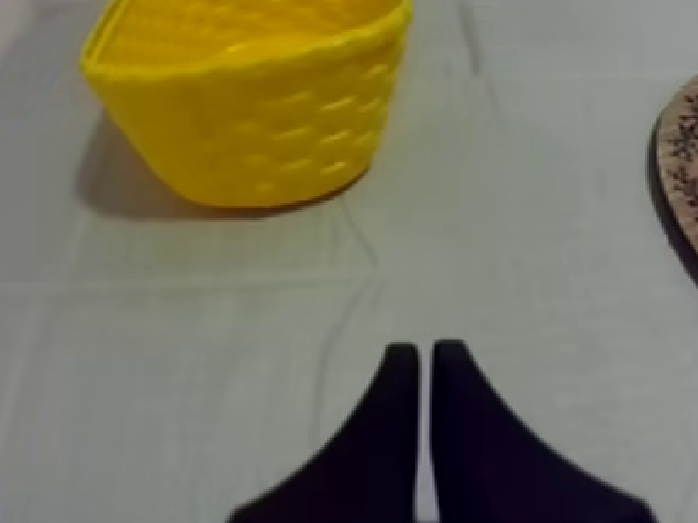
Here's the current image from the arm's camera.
### Under 200 mm from the camera, the point at (585, 276)?
No.

### Please determine how far apart the point at (537, 222) and the point at (258, 286) are. (in mm) A rough figure will do. Use a full sentence.
The point at (537, 222) and the point at (258, 286) are 166 mm apart.

### How far back from the lens is the point at (258, 286)? (in mm) A rough figure will do. Use a full sentence.
The point at (258, 286) is at a depth of 367 mm.

### Distance of the point at (261, 488) relative to the point at (488, 246)? (in mm) A rough figure will do. Use a full sentence.
The point at (261, 488) lies at a distance from the point at (488, 246) of about 184 mm.

### In this picture, how far from the camera is the point at (261, 488)? (in mm) A rough figure will do. Use a full sentence.
The estimated depth of the point at (261, 488) from the camera is 284 mm.

### Work out how far the point at (173, 236) is from the camera's viewpoint. (in mm) A rough figure will do. Use a full sentence.
The point at (173, 236) has a depth from the camera of 402 mm.

